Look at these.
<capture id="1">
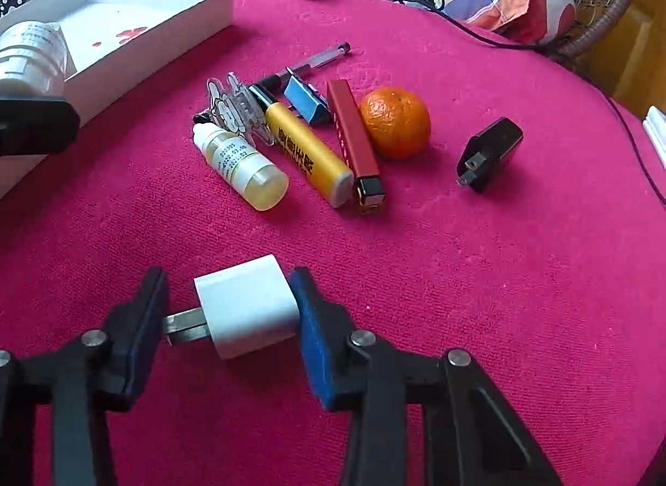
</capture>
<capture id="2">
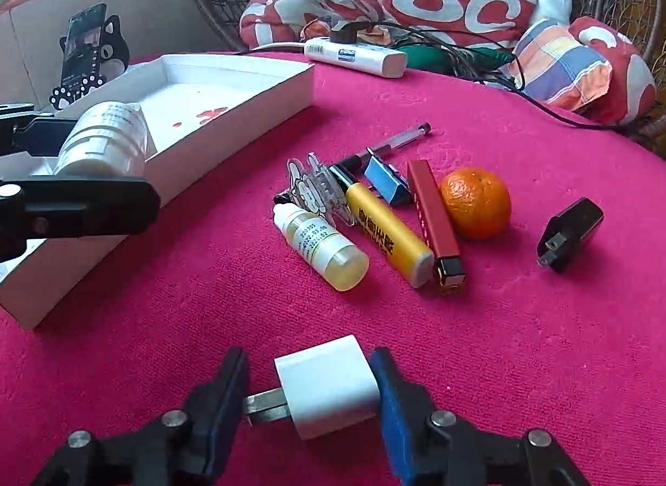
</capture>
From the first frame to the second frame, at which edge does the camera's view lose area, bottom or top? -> bottom
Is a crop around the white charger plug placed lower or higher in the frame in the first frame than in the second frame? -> higher
